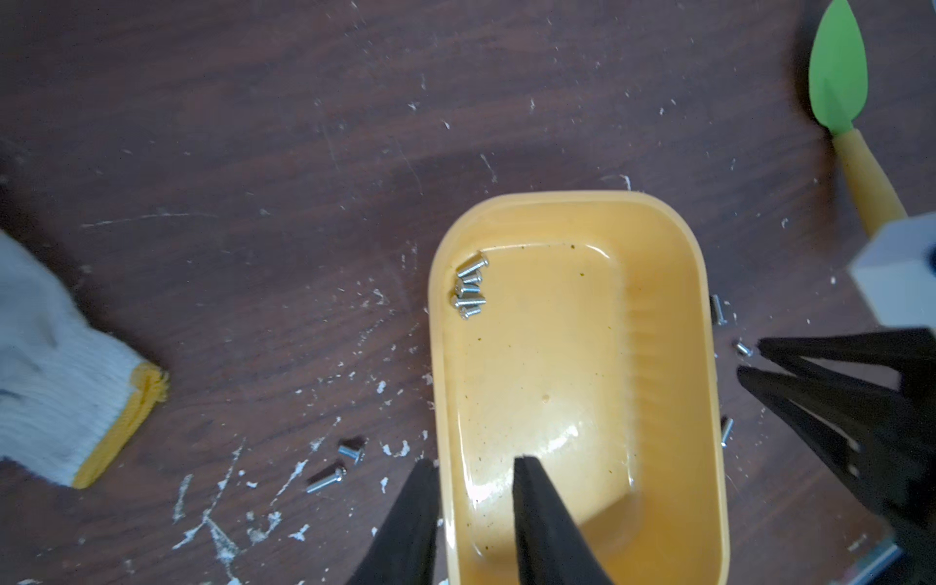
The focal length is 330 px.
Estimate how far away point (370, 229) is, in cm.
22.2
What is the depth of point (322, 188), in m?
0.22
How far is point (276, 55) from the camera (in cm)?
21.4
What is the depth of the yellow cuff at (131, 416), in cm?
17.6
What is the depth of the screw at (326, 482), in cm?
19.6
